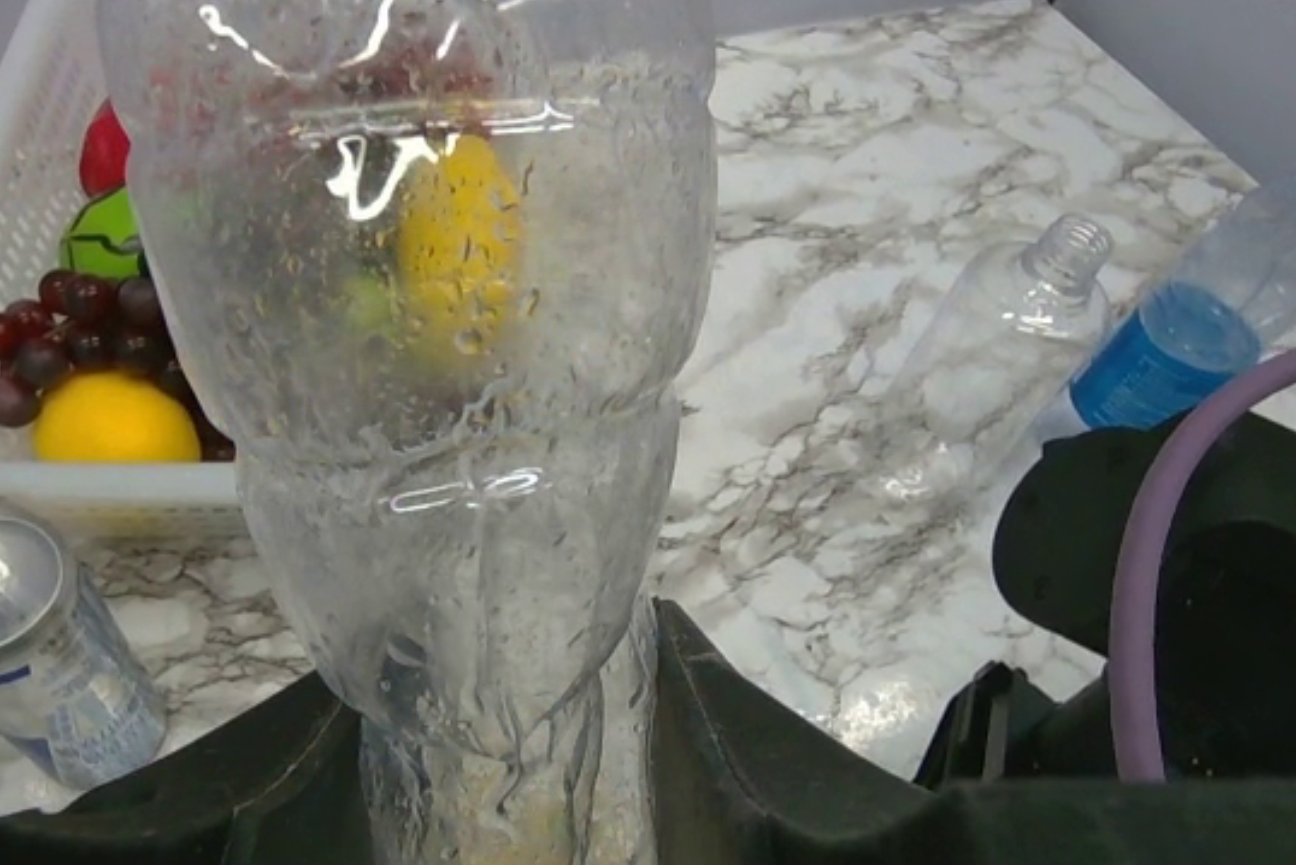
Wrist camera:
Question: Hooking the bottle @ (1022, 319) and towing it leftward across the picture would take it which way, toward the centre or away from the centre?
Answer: toward the centre

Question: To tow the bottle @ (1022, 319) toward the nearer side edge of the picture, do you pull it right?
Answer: yes

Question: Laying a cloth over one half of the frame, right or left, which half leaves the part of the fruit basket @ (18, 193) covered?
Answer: left

